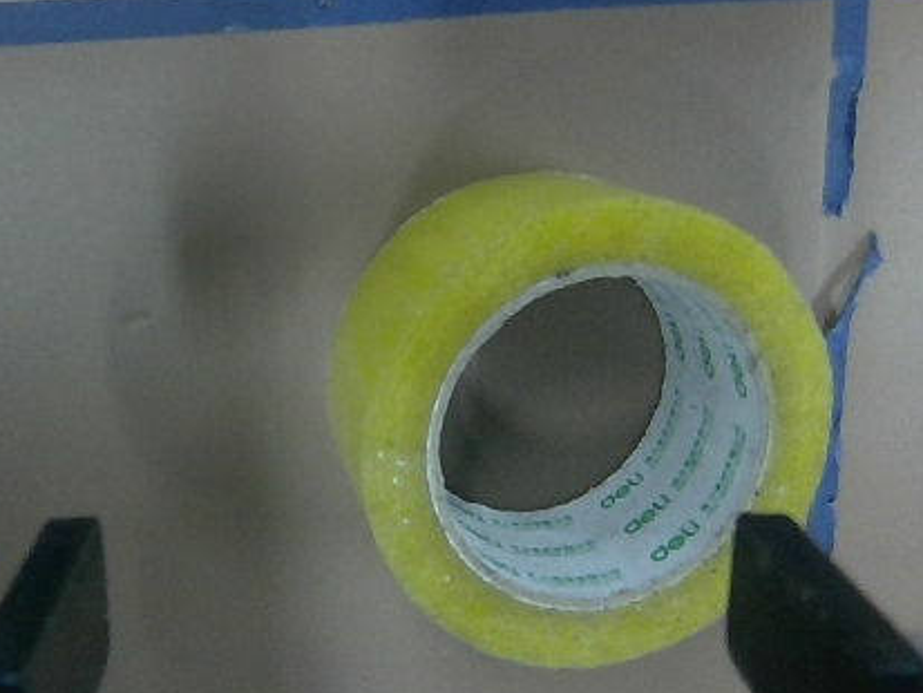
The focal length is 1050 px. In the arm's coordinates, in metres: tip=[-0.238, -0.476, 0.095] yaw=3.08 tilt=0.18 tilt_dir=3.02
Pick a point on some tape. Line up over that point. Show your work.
Tape: at (602, 577)
Where the gripper would land: (329, 371)
Offset right in the picture ≈ 0.064 m
Offset up in the picture ≈ -0.052 m
Picture right, in the arm's axes = (cos(yaw), sin(yaw)) = (cos(3.08), sin(3.08)) = (-0.998, 0.062)
Picture up, in the arm's axes = (-sin(yaw), cos(yaw)) = (-0.062, -0.998)
Move = offset right · picture right + offset up · picture up = 0.064 · (-0.998, 0.062) + (-0.052) · (-0.062, -0.998) = (-0.061, 0.056) m
Goal = tip + move = (-0.238, -0.476) + (-0.061, 0.056) = (-0.299, -0.420) m
Length of the move = √((-0.061)² + 0.056²) = 0.083 m
Lined up before the move (within 0.02 m)? 0.083 ≥ 0.02, so no
